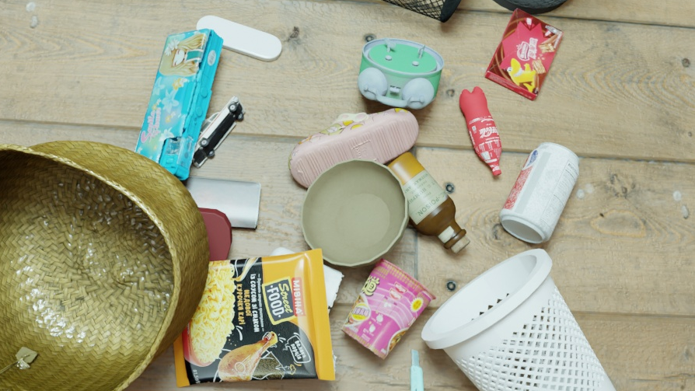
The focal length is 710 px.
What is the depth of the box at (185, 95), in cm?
102.5
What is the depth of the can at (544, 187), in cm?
104.9
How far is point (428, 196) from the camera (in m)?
0.99
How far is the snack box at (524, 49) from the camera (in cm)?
115.7
